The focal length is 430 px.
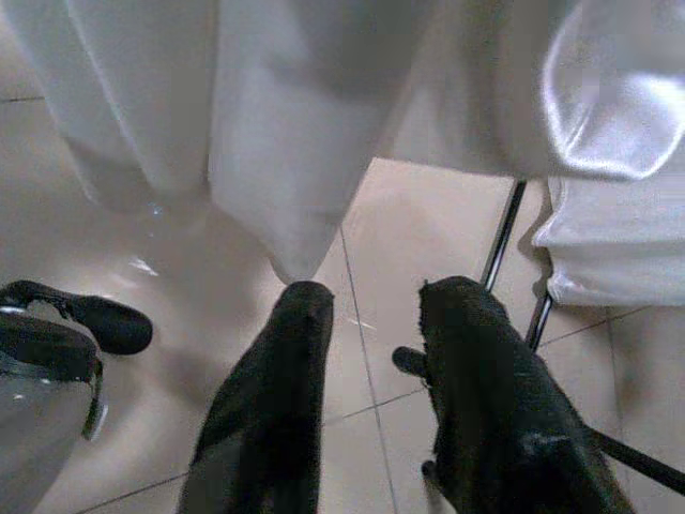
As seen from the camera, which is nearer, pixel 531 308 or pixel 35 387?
pixel 35 387

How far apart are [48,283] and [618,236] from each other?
2.708 ft

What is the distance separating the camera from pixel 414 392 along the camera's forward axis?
0.727 m

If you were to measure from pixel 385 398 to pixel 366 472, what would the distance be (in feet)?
0.411

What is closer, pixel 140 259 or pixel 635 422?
pixel 140 259

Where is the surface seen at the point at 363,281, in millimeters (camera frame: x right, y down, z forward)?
(34, 51, 705)

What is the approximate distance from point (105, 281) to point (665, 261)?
0.794 m

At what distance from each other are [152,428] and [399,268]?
0.444 meters

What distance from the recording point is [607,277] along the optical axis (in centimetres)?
70.9

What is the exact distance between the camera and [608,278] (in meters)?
0.707

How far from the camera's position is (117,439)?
58.5 centimetres

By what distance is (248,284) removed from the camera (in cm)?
64.2

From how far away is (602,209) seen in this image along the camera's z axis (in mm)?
688

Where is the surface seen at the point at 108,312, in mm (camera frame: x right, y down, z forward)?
(-314, 83, 570)

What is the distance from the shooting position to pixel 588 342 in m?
0.887

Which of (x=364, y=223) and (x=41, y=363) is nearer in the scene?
(x=41, y=363)

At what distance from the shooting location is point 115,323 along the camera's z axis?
1.875 feet

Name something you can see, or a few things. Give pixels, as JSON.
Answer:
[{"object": "hanging white cloth", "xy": [267, 127]}]
